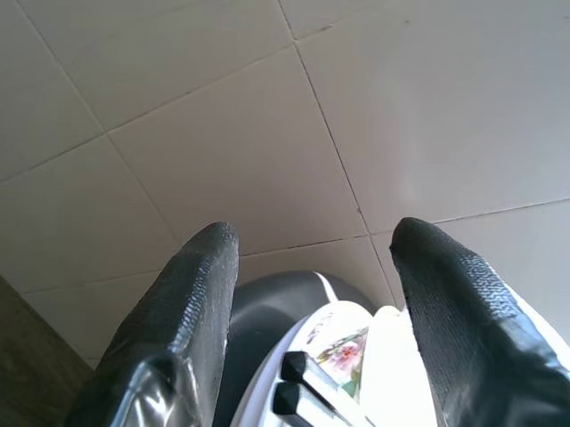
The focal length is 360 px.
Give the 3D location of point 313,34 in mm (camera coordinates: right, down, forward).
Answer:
(24, -144, 295)

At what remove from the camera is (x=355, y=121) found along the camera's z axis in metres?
0.327

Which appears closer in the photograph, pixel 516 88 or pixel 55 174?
pixel 516 88

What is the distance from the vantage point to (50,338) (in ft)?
2.730

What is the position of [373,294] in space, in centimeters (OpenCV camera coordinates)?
(10.7, 10.4, 43.8)

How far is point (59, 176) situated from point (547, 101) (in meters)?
0.555

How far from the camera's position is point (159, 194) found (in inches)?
17.86

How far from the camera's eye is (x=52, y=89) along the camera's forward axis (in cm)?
40.5

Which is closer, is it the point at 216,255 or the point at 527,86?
the point at 216,255

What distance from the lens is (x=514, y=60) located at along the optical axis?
267 mm

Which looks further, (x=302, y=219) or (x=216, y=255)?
(x=302, y=219)

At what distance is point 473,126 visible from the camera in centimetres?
30.1

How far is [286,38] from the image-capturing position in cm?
30.4

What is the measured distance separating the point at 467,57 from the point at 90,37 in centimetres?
34.6

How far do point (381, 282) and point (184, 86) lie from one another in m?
0.305

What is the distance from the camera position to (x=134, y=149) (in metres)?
0.424

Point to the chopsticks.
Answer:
[308, 392]

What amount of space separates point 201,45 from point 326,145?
14.7cm
